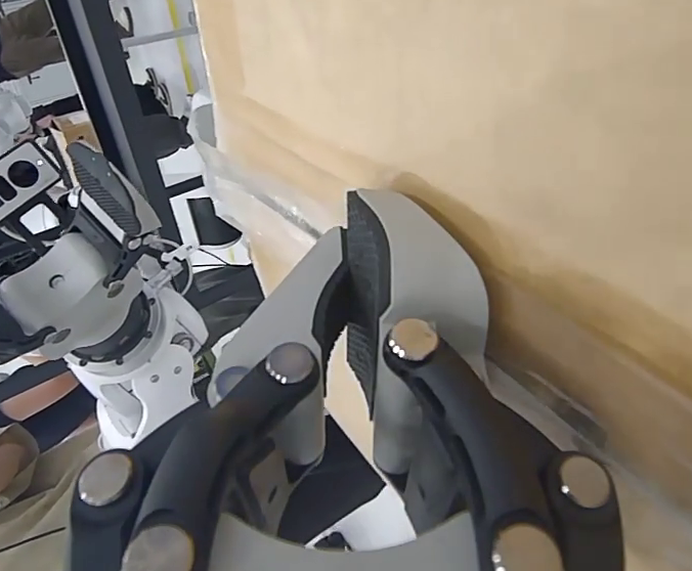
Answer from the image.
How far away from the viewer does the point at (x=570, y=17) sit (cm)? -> 5.8 centimetres
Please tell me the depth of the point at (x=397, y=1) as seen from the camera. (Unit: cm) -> 8.1 centimetres
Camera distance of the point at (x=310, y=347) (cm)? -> 9.4 centimetres
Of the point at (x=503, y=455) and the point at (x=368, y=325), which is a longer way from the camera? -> the point at (x=368, y=325)
